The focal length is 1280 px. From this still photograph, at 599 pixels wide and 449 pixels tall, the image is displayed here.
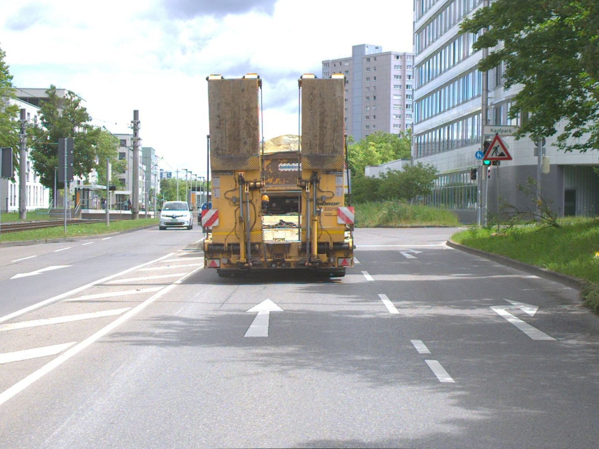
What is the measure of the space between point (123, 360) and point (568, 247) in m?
16.0

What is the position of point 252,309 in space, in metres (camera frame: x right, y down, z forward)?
(-0.60, 1.08, 16.29)

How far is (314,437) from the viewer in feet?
26.4

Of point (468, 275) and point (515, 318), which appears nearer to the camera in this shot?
point (515, 318)

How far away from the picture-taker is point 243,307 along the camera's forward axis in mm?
16770

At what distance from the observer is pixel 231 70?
2085 centimetres

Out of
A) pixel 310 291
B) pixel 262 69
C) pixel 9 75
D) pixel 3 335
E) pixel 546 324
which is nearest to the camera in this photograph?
pixel 3 335

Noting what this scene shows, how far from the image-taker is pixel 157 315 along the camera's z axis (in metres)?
15.4

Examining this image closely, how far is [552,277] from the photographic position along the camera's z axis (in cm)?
2171

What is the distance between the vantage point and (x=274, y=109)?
21140mm

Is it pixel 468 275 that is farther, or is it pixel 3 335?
pixel 468 275

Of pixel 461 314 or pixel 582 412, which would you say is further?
pixel 461 314

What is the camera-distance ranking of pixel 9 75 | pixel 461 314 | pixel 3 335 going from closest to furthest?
1. pixel 3 335
2. pixel 461 314
3. pixel 9 75

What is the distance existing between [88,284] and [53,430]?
1247cm

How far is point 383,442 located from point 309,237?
13.5 m

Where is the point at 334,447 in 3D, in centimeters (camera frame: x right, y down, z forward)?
(21, 134, 778)

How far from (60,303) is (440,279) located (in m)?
7.08

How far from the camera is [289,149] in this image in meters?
32.2

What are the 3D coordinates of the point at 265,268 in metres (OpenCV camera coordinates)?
(-0.65, 0.84, 24.46)

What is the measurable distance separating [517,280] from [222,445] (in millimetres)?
13866

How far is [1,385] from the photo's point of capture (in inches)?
393

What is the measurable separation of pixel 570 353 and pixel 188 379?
4069 millimetres

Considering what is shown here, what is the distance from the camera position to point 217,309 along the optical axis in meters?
16.2
